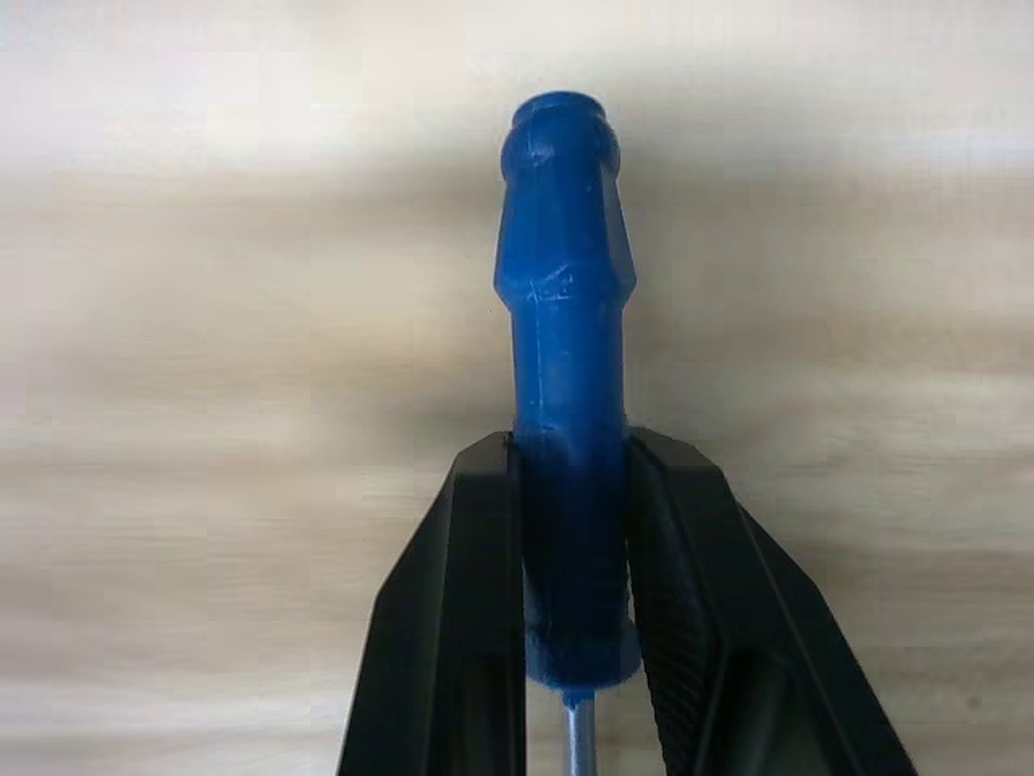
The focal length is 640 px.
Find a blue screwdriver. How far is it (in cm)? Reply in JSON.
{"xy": [563, 403], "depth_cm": 8.5}
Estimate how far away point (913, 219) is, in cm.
11.3
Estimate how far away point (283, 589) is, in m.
0.112
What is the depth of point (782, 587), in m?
0.064
